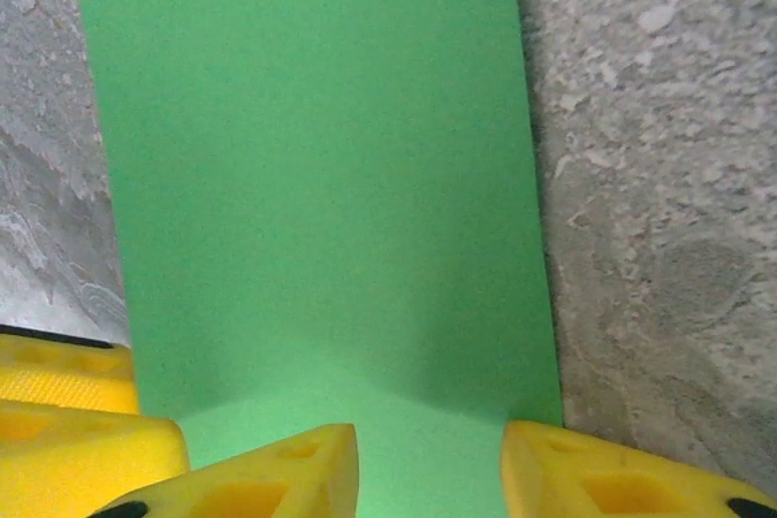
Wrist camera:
Q1. Where's the green sheet at (312, 85) relative to the claw, left or right?
A1. Left

Q2. In the direction the fingers point, how far is the green sheet at (312, 85) ahead of the jaws?
A2. Approximately 0.026m

Q3. In this wrist-cam shot, should you move up or down to point straight at the green sheet at (312, 85)?
A3. Up

